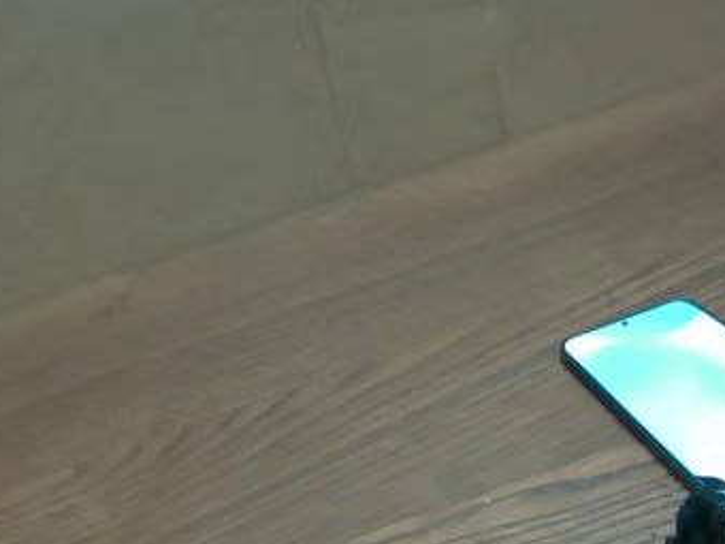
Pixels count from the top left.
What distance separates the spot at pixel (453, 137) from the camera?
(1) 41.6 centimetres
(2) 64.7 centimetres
2

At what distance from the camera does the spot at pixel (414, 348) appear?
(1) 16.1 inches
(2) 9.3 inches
1

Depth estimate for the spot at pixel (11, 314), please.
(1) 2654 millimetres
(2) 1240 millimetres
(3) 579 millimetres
3

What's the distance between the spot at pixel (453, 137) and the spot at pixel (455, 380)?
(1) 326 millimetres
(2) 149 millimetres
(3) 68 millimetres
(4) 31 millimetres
1

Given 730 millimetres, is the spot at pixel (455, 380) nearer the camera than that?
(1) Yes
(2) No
1

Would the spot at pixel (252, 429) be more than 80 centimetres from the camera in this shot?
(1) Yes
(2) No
2

